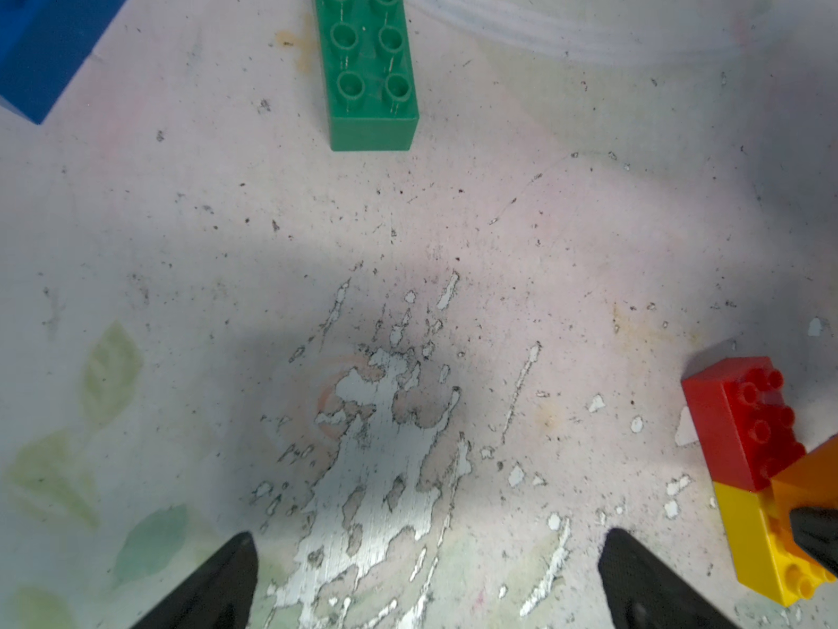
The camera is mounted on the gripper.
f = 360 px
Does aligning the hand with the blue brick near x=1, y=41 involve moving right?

no

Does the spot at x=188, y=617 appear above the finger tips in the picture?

no

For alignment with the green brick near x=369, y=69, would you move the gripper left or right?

left

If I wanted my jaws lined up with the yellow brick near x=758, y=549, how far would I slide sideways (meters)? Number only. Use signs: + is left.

-0.144

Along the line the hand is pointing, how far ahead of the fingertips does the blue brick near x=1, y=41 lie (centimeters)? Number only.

6.3

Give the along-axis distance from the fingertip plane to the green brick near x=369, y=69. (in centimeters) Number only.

8.9

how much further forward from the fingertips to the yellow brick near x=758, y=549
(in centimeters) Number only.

3.6

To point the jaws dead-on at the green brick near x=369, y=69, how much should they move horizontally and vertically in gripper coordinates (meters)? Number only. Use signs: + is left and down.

0.021, -0.108

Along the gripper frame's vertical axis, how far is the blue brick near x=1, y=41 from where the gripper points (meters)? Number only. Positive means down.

-0.112

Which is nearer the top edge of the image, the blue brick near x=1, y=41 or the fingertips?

the blue brick near x=1, y=41

